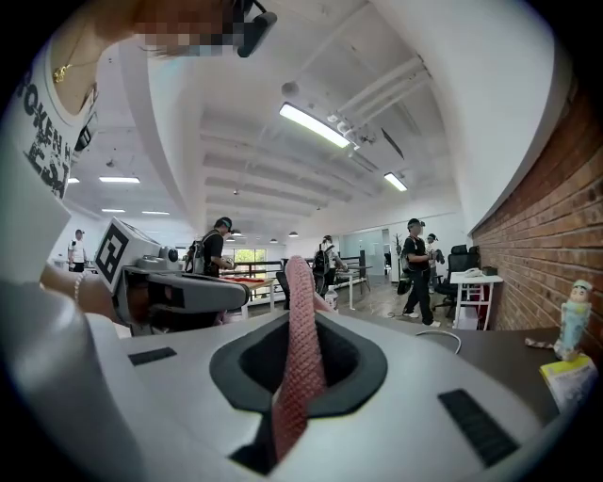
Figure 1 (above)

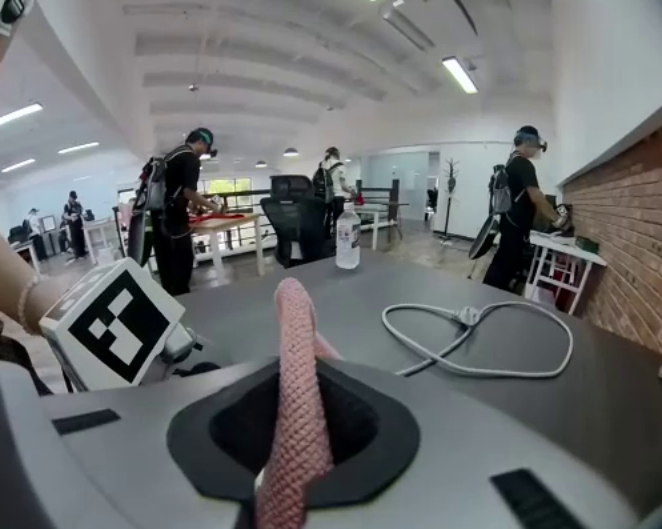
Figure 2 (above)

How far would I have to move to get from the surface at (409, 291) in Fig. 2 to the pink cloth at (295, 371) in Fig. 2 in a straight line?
About 48 centimetres apart.
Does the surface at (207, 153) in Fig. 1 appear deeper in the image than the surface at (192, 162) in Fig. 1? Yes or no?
Yes
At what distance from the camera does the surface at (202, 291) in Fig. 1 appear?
About 11 centimetres.
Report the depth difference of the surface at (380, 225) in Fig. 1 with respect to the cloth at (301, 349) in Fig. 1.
Depth difference is 489 centimetres.
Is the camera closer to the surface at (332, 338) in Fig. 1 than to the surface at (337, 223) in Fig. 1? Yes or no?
Yes
